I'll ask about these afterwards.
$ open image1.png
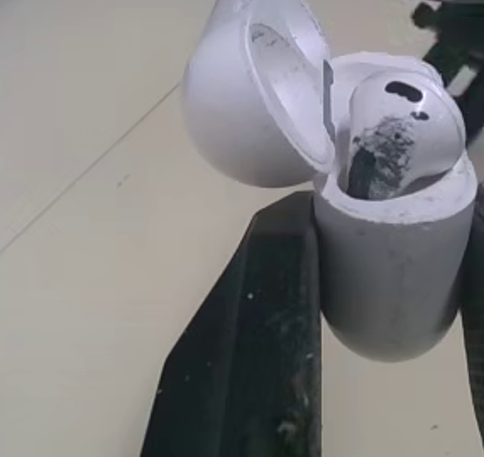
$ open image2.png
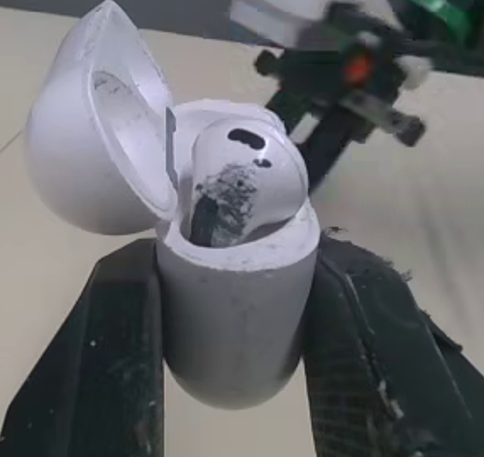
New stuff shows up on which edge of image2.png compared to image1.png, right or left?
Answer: Right
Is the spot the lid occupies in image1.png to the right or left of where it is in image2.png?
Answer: Right
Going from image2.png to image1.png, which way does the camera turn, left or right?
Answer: Left
